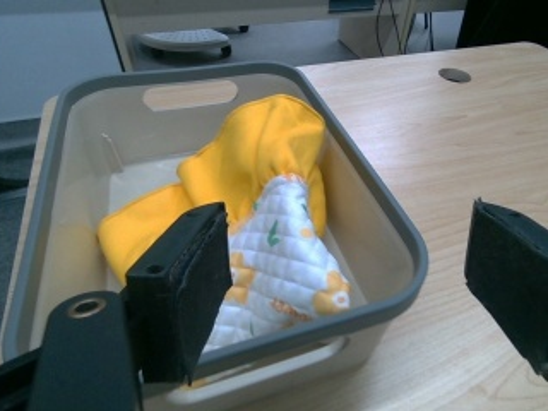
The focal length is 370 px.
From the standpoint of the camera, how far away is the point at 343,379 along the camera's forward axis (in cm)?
23.0

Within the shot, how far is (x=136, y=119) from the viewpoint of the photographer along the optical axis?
0.349 m

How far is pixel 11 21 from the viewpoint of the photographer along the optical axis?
3.998 ft

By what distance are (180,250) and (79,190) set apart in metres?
0.231

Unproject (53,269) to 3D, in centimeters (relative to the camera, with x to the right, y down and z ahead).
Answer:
(-11.4, 3.3, 20.5)

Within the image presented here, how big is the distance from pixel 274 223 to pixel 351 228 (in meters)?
0.076

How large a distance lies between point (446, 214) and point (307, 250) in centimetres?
19.5

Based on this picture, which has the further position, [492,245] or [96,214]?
[96,214]

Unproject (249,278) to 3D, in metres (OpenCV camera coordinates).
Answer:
(-0.014, 0.043, 0.223)

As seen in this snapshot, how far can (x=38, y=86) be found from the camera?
4.461 ft

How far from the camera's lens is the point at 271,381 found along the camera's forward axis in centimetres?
19.0

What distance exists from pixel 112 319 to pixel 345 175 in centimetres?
21.9

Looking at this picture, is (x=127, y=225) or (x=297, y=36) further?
(x=297, y=36)

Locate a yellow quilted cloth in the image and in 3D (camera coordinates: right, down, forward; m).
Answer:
[278, 213], at (0.003, 0.004, 0.217)

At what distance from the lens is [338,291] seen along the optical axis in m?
0.186

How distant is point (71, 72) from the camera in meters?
1.355

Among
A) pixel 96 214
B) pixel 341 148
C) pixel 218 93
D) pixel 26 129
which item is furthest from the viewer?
pixel 26 129

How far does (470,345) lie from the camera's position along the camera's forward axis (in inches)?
9.52
